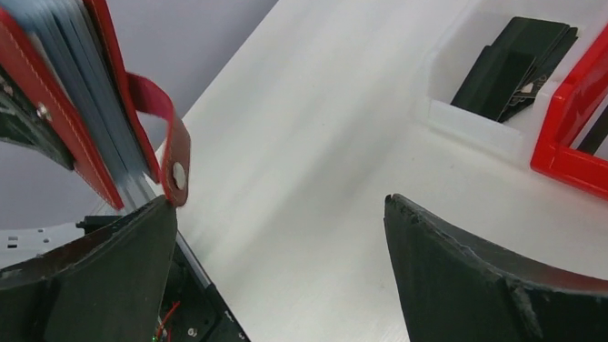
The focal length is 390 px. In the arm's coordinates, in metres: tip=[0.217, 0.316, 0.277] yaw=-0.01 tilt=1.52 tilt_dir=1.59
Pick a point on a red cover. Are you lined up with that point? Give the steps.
Red cover: at (144, 98)
Going straight down, the gripper lands at: (456, 330)
Error right in the picture ≈ -0.039 m
Error up in the picture ≈ 0.041 m
Picture right, in the arm's axes = (cos(yaw), sin(yaw)) = (cos(-0.01), sin(-0.01)) = (1.000, -0.010)
Picture up, in the arm's axes = (-sin(yaw), cos(yaw)) = (0.010, 1.000)
Move = error right × picture right + error up × picture up = -0.039 × (1.000, -0.010) + 0.041 × (0.010, 1.000) = (-0.039, 0.041) m
Goal = tip + move = (0.217, 0.316) + (-0.039, 0.041) = (0.178, 0.357) m
Distance to move = √((-0.039)² + 0.041²) = 0.057 m
Lined up (within 0.02 m)? 0.057 ≥ 0.02, so no
